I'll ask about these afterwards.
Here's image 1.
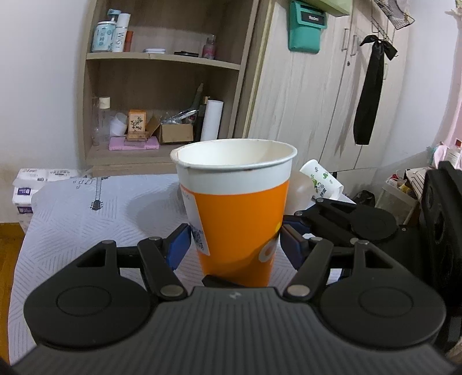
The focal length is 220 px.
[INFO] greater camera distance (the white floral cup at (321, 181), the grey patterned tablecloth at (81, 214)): The white floral cup
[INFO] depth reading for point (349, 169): 1.09 metres
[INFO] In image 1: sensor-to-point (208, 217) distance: 0.11 metres
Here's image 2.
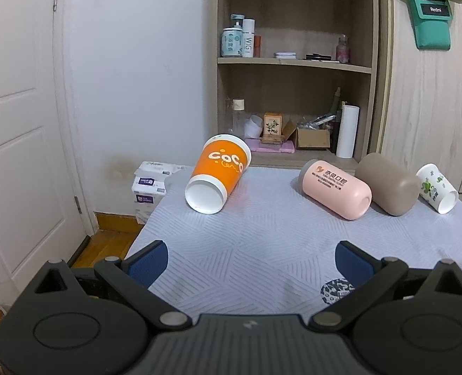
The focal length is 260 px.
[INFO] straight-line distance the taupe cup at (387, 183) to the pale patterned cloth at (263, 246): 0.22 metres
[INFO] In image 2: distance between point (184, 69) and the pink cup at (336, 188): 0.95 metres
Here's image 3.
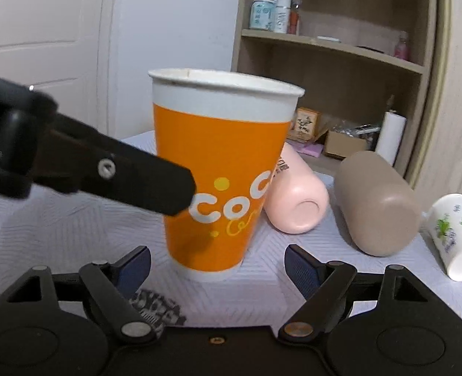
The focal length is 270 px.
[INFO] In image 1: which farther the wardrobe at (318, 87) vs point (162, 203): The wardrobe at (318, 87)
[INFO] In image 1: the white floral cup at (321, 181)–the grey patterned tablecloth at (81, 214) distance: 0.40 metres
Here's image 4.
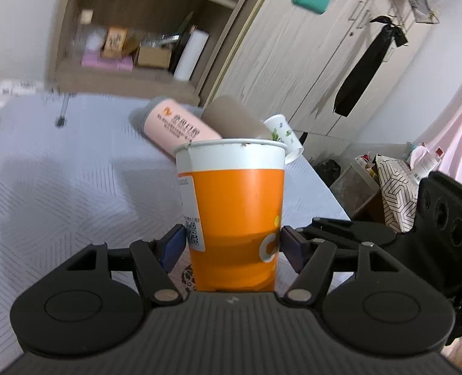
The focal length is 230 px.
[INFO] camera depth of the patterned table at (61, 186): 0.20 metres
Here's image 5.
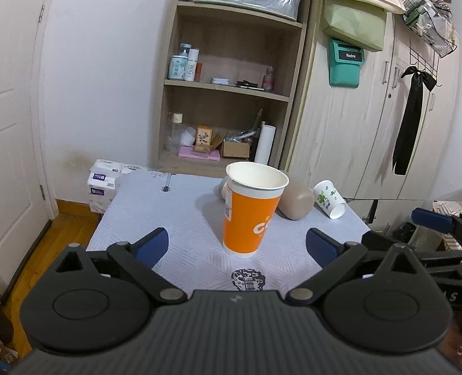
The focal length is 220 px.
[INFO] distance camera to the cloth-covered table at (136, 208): 0.41 metres
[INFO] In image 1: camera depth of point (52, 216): 0.22 metres
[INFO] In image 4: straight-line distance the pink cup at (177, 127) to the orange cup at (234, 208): 0.19 metres
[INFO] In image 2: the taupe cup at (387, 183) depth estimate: 0.36 metres
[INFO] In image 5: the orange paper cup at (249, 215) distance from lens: 0.30 metres
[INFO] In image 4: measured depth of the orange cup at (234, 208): 0.12 metres
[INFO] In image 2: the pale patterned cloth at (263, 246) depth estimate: 0.32 metres
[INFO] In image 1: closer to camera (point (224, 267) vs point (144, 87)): Point (224, 267)
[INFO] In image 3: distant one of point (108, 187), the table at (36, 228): The table at (36, 228)
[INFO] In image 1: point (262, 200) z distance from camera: 0.11 metres
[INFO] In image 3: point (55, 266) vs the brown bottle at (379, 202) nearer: Point (55, 266)
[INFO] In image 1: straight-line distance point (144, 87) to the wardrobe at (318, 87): 0.68 metres
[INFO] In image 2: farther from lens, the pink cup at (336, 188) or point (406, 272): The pink cup at (336, 188)
